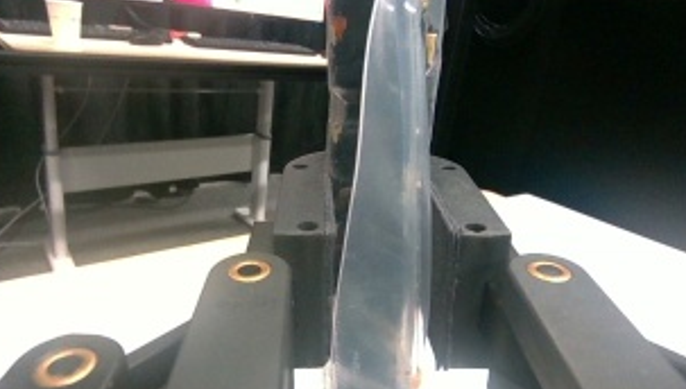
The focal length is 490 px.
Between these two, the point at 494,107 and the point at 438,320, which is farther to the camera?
the point at 494,107

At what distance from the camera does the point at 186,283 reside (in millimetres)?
392

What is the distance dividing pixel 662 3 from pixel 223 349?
4.512ft

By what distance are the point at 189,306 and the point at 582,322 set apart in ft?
1.112

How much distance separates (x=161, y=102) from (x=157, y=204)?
0.442 metres

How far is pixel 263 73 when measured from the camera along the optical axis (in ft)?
3.993

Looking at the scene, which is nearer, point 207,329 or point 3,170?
point 207,329

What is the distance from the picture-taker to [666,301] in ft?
1.548

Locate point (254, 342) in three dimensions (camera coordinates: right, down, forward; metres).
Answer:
(-0.011, 0.019, 0.061)

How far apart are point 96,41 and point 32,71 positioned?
40.5cm

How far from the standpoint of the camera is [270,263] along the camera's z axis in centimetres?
7.8

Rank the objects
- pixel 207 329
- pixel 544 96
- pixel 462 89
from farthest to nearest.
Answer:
pixel 462 89
pixel 544 96
pixel 207 329

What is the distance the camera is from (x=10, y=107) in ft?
5.575

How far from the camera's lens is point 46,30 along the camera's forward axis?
49.78 inches

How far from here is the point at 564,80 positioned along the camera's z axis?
1.331m

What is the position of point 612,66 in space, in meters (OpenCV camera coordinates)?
(0.669, -0.317, 1.230)

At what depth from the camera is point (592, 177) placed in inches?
50.98

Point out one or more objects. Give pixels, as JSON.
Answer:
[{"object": "film", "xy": [383, 220]}]
